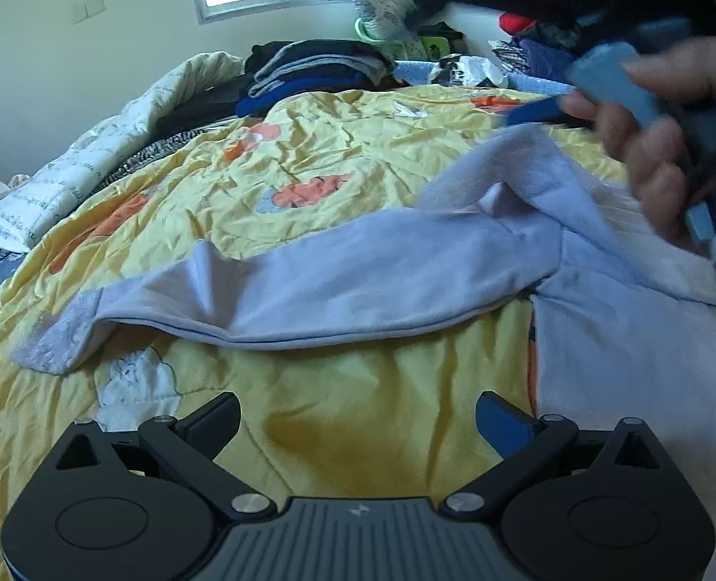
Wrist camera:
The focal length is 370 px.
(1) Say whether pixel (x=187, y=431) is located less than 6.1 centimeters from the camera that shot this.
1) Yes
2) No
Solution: 2
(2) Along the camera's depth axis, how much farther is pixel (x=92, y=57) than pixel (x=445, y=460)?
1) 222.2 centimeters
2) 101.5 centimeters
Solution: 2
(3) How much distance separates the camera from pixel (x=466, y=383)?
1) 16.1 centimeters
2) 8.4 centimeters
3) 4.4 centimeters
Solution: 1
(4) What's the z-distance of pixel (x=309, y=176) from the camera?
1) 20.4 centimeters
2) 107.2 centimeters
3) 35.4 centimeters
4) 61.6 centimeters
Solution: 3
